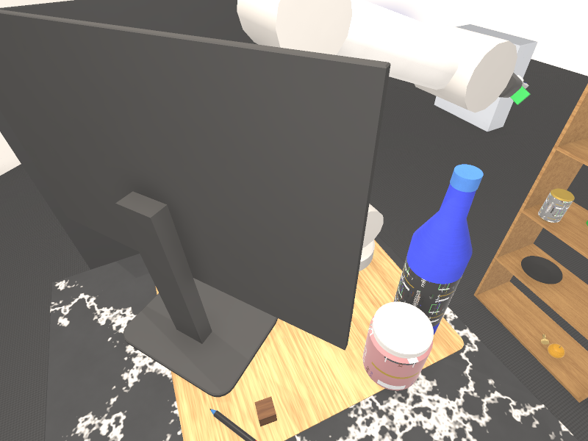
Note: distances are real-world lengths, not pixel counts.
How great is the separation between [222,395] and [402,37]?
0.523 meters

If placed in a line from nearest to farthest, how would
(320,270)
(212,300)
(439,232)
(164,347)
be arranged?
(320,270), (439,232), (164,347), (212,300)

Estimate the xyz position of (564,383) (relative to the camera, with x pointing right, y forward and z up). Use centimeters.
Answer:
(109.4, 139.3, -65.9)

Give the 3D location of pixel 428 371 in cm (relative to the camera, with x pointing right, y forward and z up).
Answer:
(20.3, 52.0, -22.8)

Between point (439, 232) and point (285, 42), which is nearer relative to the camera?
point (285, 42)

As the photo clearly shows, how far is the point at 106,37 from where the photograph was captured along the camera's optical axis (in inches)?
10.80

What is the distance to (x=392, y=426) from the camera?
1.529 ft

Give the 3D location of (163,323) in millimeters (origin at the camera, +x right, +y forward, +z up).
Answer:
(-220, 580, -173)

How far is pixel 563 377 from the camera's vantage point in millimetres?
1410

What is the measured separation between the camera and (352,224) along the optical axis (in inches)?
10.49

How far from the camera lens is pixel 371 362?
1.588ft

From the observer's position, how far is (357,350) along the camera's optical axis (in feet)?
1.787

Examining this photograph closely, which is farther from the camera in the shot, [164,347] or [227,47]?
[164,347]

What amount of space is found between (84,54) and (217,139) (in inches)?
5.66

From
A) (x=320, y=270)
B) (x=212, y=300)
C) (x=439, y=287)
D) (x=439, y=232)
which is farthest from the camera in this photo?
(x=212, y=300)

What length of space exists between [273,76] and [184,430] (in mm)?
471

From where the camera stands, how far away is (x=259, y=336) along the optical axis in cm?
55.7

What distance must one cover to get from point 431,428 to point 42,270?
2.173 metres

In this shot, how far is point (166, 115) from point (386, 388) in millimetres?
456

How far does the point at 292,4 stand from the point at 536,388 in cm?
170.2

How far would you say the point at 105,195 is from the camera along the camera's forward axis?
1.489ft

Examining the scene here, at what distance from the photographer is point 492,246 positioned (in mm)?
1974
